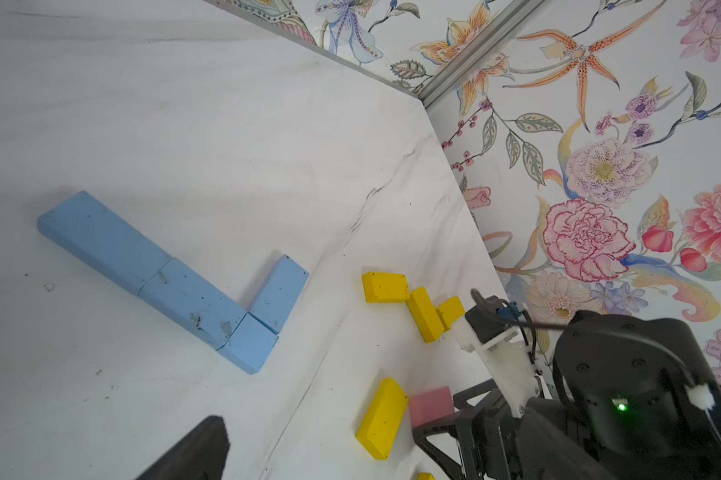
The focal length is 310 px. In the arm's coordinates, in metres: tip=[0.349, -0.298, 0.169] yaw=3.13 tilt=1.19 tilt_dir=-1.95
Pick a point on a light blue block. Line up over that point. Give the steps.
Light blue block: pixel (79, 224)
Going straight down, the gripper lands at: (207, 454)
Gap right in the image ≈ -0.107 m
Gap up in the image ≈ 0.105 m
Image right, in the arm's axes = (cos(yaw), sin(yaw)) = (cos(3.13), sin(3.13)) = (-1.000, 0.012)
Image up, in the arm's axes = (-sin(yaw), cos(yaw)) = (-0.012, -1.000)
Move = gap right × image right + gap up × image up = -0.107 × (-1.000, 0.012) + 0.105 × (-0.012, -1.000) = (0.106, -0.106) m
Goal = tip + move = (0.349, -0.298) + (0.106, -0.106) = (0.455, -0.404) m
Length of the move = √(0.106² + (-0.106)²) = 0.150 m
Lined up already (within 0.02 m)? 0.150 ≥ 0.02, so no
